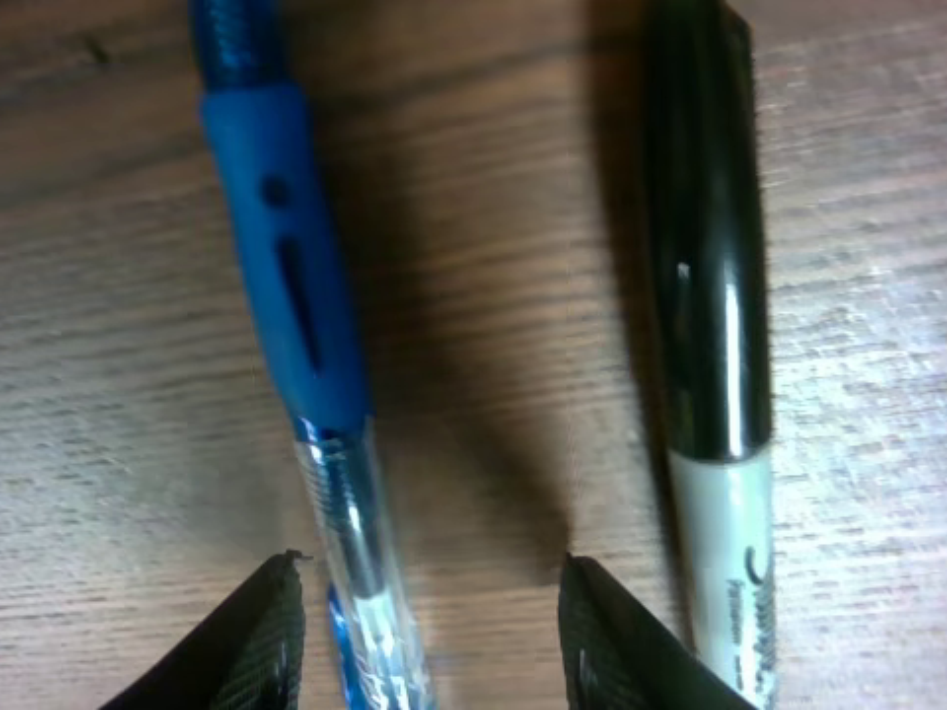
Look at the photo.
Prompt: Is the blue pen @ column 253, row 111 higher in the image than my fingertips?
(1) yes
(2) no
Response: 1

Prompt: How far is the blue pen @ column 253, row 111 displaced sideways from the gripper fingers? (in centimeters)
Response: Left by 1.9cm

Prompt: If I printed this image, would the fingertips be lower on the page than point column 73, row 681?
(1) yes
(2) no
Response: 2

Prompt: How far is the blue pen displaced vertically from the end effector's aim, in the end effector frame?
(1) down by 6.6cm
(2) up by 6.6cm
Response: 2

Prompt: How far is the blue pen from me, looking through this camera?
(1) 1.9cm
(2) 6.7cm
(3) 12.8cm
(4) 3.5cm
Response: 2

